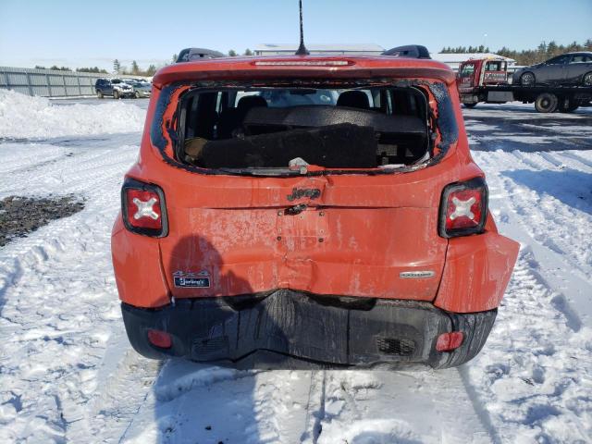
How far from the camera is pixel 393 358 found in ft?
6.96

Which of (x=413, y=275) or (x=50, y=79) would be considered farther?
(x=50, y=79)

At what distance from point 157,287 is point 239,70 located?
1133mm

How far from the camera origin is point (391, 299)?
6.88ft

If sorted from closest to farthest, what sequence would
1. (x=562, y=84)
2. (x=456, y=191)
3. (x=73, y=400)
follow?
(x=456, y=191) < (x=73, y=400) < (x=562, y=84)

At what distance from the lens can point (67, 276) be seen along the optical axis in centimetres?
396

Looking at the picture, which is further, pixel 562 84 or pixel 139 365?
pixel 562 84

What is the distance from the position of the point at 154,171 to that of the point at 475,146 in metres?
10.7

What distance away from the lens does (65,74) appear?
39.6m

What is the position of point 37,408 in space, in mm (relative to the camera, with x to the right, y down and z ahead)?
(-1416, 1021, 2312)

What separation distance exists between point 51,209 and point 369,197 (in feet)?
18.2

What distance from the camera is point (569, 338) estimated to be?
2.90m

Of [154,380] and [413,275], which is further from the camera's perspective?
[154,380]

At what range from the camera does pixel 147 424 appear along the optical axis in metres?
2.17

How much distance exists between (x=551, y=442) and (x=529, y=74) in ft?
77.1

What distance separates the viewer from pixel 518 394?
237 centimetres

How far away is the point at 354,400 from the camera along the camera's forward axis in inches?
91.4

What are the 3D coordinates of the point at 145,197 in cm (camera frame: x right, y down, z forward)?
(-74, -12, 208)

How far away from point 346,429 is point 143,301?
3.97 ft

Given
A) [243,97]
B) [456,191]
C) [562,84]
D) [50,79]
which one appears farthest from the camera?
[50,79]

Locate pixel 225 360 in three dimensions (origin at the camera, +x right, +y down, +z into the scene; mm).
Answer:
(-368, 720, 2197)

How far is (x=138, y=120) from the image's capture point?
16891 millimetres

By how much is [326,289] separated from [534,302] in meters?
2.21
